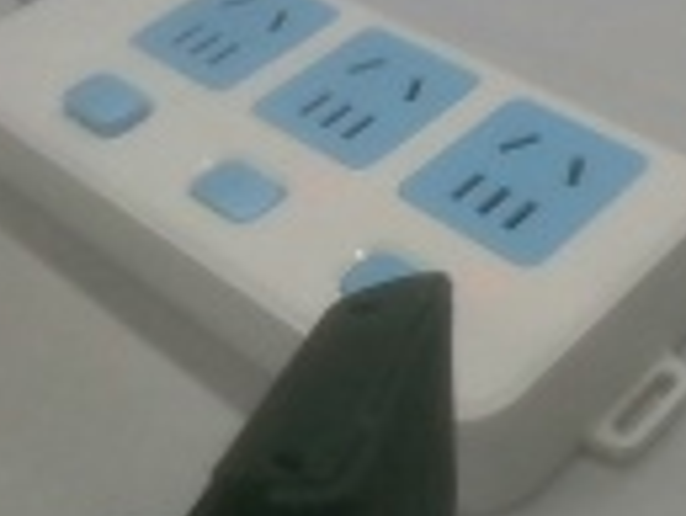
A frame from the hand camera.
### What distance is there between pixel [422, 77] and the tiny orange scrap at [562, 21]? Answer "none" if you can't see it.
none

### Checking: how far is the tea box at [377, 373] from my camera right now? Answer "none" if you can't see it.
none

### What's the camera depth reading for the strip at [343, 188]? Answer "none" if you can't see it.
About 21.7 cm.

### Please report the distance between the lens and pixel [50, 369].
About 24.6 cm.

